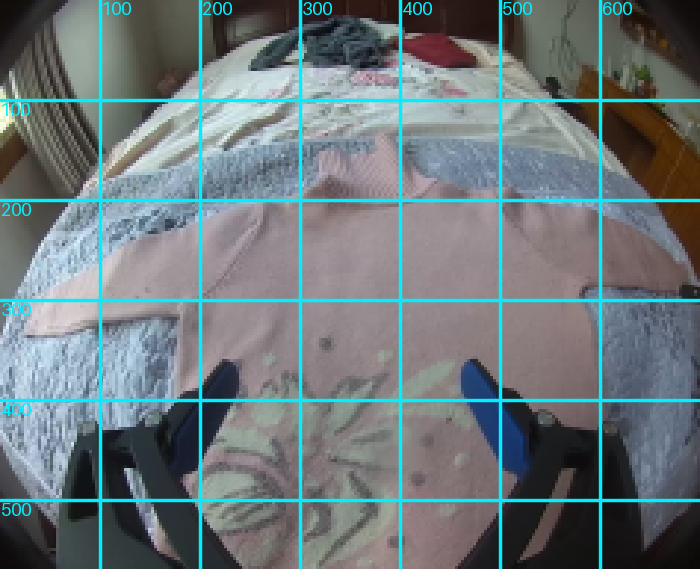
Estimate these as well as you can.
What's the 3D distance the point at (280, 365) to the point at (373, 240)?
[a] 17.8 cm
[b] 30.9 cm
a
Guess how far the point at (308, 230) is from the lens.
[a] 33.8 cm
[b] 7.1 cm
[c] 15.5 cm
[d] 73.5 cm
a
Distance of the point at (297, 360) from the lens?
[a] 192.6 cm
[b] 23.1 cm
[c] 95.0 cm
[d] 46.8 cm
b
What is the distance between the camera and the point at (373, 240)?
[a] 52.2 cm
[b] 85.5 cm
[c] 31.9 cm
c
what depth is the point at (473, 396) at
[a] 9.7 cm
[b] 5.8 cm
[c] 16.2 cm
a
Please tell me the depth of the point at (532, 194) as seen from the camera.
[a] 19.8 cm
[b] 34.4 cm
b
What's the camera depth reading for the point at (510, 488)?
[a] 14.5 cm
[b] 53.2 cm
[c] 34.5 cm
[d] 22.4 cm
a
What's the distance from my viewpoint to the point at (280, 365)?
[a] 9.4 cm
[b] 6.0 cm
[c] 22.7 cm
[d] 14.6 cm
c
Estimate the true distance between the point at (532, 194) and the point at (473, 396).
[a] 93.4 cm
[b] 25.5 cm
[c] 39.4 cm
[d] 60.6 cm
c
